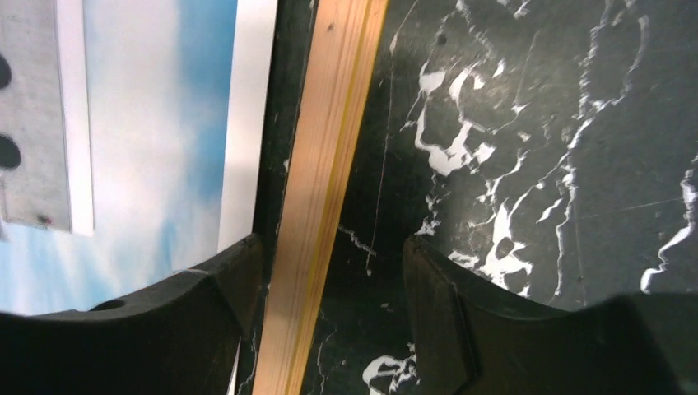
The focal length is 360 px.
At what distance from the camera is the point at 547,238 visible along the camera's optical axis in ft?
0.474

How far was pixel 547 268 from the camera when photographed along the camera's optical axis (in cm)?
14.8

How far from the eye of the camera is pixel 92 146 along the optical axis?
0.504 ft

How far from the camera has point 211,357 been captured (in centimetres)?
9.4

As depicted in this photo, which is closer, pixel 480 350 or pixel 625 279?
pixel 480 350

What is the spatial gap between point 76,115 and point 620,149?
0.219m

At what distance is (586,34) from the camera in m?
0.122

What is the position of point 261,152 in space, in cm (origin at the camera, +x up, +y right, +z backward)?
(2.0, -3.7, -14.9)

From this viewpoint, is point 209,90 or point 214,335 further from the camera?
point 209,90

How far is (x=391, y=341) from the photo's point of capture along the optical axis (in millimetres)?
168

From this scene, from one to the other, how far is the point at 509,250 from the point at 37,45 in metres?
0.211

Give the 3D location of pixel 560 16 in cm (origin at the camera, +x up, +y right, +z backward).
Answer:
(6.4, 7.3, -12.2)

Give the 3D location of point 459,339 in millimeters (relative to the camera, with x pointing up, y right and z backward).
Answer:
(-31, 25, -79)

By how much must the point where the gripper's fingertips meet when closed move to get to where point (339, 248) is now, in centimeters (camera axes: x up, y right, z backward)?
(-0.3, 0.3, -0.8)

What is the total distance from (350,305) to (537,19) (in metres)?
0.136

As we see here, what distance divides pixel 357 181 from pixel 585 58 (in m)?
0.094

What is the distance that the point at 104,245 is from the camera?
0.167 meters

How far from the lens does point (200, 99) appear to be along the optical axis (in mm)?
141

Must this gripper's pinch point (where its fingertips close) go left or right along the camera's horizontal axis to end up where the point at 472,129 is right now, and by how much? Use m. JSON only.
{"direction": "right", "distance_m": 0.055}

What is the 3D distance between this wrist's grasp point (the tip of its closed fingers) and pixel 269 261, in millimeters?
33

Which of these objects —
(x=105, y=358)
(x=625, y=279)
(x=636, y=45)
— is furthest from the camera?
(x=625, y=279)

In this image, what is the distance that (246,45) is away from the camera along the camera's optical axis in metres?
0.133

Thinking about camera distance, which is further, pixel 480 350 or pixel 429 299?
pixel 429 299

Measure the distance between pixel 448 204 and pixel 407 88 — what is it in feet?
0.160

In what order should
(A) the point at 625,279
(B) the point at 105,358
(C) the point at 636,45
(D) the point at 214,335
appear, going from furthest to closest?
(A) the point at 625,279
(C) the point at 636,45
(D) the point at 214,335
(B) the point at 105,358

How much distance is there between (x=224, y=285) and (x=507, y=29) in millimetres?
127

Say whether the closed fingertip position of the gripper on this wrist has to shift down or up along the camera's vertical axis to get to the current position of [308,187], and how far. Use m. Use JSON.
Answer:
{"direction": "up", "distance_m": 0.023}
